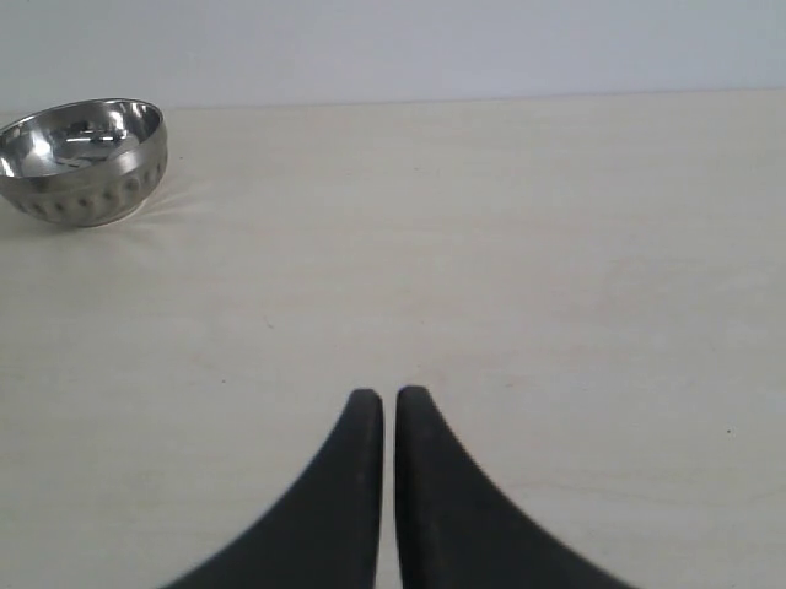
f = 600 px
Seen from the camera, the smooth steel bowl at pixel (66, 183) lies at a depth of 16.7 in.
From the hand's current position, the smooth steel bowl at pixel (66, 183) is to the left.
